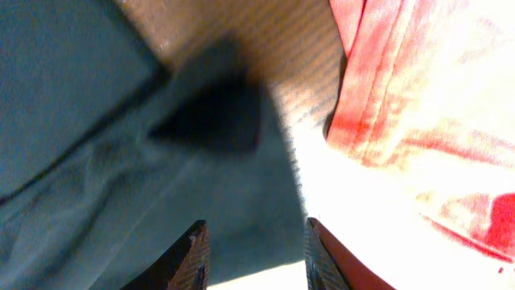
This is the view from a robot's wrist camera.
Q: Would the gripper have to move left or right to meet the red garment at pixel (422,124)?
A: Right.
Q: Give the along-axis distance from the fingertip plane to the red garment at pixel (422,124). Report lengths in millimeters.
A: 35 millimeters.
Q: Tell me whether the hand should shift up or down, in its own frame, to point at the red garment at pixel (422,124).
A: Up.
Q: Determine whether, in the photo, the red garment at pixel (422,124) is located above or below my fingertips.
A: Above.
